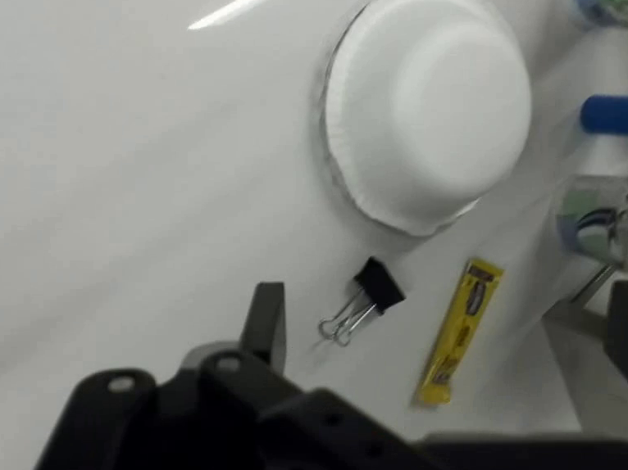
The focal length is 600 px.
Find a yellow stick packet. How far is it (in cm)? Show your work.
Location: (455, 338)
Edge pixels: (426, 405), (487, 262)
Span in the image = sqrt((487 - 426)^2 + (405 - 262)^2) = 155 px
Real span ≈ 11.0 cm
Distance = focal length * real span / span in the image = 600 * 11.0 / 155 = 42.6 cm
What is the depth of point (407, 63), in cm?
31.4
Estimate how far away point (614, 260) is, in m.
0.421
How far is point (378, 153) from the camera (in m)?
0.324
